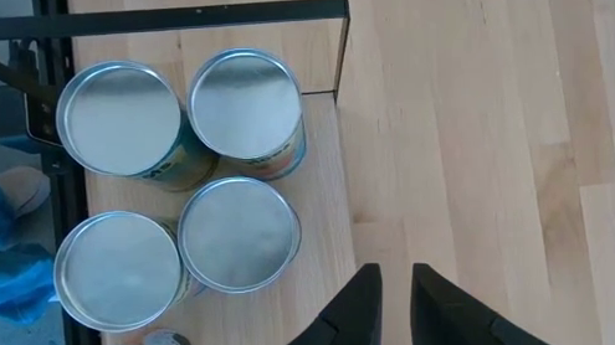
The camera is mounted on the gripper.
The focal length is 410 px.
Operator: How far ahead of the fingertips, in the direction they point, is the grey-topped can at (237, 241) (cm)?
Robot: 12.3 cm.
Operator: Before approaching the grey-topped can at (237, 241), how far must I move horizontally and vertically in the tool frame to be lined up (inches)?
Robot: 3.4 in to the left and 1.8 in down.
